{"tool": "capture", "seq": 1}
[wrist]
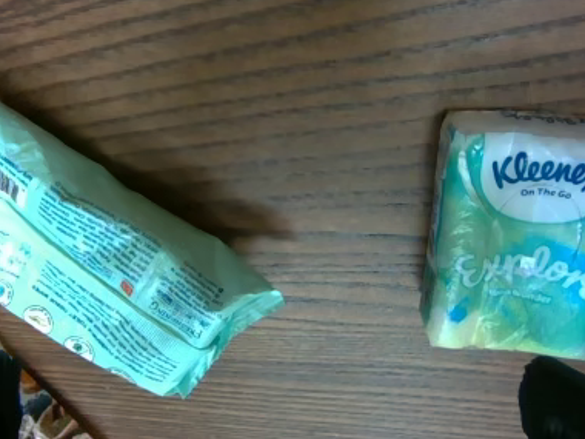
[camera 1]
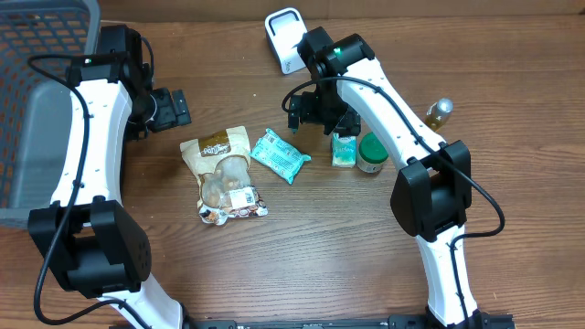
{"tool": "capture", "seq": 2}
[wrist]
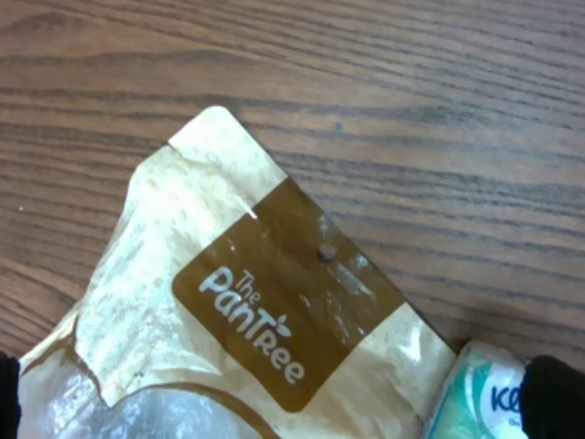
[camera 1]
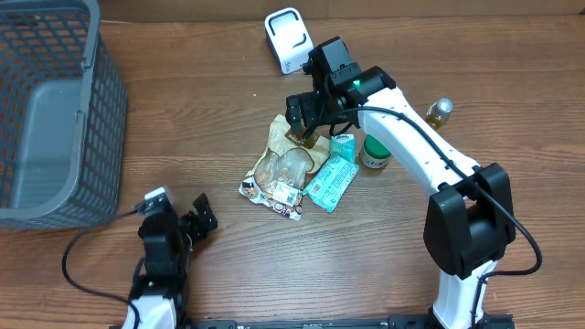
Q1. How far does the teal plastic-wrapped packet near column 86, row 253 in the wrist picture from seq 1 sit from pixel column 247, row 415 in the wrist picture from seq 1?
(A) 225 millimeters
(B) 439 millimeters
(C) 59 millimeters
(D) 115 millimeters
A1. D

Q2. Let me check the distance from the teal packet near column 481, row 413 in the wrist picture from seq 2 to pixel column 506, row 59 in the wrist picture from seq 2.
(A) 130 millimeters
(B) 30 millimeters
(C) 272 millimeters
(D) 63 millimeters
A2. A

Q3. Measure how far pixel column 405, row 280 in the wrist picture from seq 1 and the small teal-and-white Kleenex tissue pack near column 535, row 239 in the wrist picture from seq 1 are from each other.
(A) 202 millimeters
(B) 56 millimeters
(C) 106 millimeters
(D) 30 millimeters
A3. B

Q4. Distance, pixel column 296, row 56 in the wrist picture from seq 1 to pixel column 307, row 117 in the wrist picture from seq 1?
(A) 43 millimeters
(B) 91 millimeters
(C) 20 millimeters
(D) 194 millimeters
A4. C

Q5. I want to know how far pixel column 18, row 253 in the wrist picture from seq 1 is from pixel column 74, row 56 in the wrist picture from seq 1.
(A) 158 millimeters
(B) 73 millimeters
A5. B

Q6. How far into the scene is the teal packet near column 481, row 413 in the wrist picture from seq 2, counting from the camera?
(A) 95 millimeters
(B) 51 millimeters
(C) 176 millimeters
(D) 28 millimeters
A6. C

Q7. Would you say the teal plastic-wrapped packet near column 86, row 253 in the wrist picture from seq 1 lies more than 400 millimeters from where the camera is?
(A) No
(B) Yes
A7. A

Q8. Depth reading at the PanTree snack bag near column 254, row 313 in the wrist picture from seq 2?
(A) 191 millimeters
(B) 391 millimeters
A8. A

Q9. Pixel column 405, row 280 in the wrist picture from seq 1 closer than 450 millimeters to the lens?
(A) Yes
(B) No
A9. A

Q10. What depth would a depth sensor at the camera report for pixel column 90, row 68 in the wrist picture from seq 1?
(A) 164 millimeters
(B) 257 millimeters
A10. A

